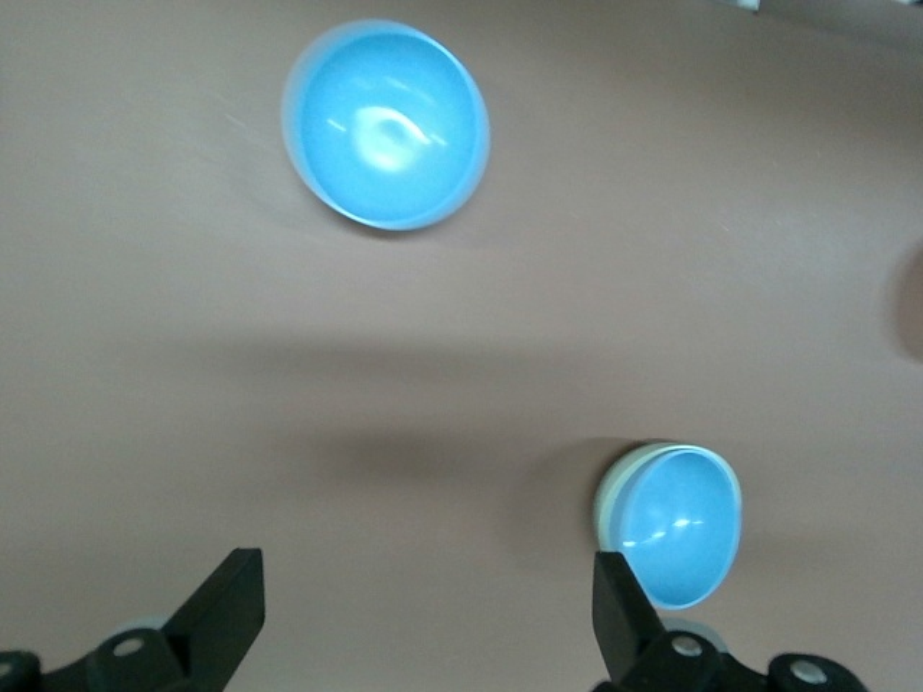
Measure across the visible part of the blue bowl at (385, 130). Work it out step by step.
True span ≈ 13.9 cm
Edges: (316, 194), (453, 57)
Span in the image = √((453 − 316)² + (194 − 57)²) = 194 px
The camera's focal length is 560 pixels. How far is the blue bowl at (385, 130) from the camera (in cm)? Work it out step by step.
Distance = focal length × true span ÷ span in the image = 560 × 13.9 ÷ 194 = 40.1 cm
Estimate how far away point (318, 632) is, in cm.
49.0
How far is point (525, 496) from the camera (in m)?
0.51
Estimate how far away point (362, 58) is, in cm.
40.3
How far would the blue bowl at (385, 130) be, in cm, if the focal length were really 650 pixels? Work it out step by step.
Distance = focal length × true span ÷ span in the image = 650 × 13.9 ÷ 194 = 46.6 cm
